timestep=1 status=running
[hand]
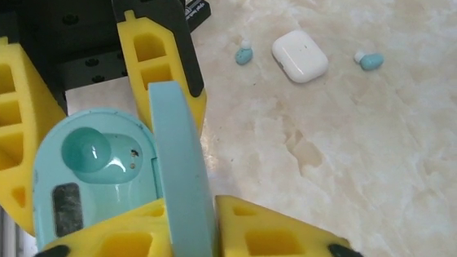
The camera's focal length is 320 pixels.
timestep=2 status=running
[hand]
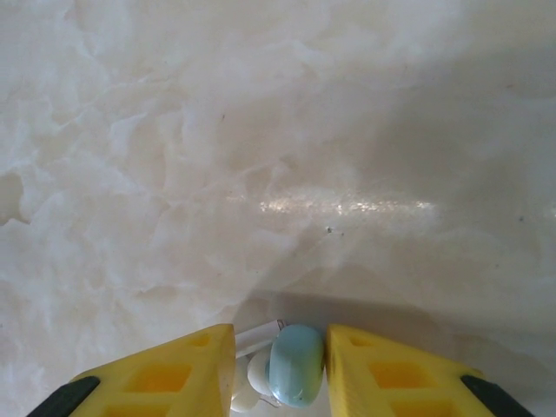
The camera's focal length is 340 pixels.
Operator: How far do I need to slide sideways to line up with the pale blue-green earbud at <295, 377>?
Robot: Right: 4 mm.
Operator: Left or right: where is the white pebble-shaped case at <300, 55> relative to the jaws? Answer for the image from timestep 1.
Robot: Right.
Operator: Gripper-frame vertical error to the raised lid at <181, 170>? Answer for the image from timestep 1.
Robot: Up: 29 mm.
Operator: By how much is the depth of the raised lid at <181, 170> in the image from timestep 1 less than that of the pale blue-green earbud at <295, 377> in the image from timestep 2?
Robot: 21 mm.
